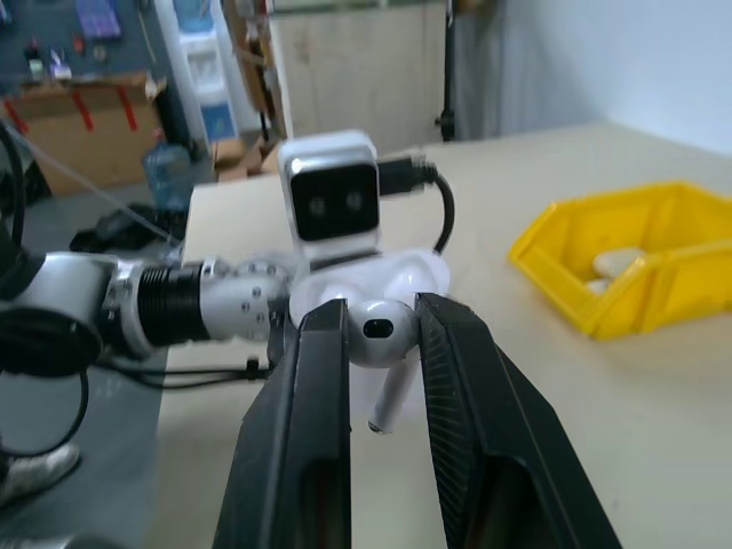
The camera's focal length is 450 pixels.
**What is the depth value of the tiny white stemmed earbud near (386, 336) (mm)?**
around 98 millimetres

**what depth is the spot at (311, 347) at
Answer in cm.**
around 7.4 centimetres

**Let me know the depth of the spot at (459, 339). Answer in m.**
around 0.075 metres

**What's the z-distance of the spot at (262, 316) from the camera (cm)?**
around 27.1 centimetres

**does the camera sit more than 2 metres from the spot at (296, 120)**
no

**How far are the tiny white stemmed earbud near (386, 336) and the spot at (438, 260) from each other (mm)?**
around 48 millimetres

